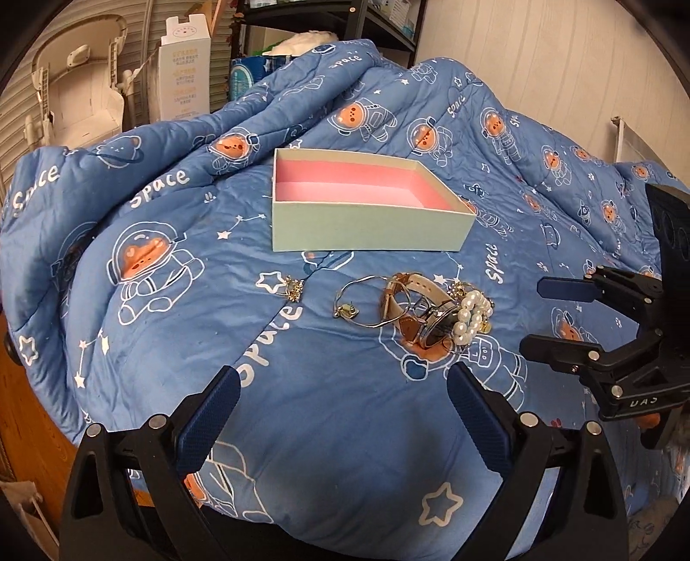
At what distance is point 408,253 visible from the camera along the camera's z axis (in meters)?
0.254

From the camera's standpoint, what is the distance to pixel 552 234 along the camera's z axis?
35.4 cm

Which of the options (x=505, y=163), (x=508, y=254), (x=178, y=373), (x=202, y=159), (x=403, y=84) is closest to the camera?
(x=178, y=373)

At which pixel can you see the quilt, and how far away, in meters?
(172,345), 0.138 meters

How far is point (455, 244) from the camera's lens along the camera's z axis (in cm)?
26.5

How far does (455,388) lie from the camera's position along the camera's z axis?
0.102 m

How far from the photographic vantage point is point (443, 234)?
9.83 inches

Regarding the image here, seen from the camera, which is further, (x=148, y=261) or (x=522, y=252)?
(x=522, y=252)

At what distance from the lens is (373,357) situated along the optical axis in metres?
0.164

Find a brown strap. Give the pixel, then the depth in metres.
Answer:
(413, 317), 0.175 metres

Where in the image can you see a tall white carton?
[186,69]

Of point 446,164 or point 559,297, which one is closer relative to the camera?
point 559,297

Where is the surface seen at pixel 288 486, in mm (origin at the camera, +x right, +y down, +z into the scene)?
(-27, 96, 102)

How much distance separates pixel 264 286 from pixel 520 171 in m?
0.613

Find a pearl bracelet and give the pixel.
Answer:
(472, 314)

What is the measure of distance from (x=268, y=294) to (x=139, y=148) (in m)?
0.222

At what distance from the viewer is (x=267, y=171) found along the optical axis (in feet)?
1.093

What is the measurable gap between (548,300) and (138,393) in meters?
0.395

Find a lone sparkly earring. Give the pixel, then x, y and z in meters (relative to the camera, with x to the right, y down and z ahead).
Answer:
(294,288), at (-0.037, -0.002, 0.193)

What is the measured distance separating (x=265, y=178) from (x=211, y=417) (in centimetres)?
31.0

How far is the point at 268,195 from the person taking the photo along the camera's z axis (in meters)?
0.288

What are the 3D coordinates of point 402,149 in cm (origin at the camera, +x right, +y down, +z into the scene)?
(10.1, -24.7, 41.0)

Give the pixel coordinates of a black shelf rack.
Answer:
(345, 26)
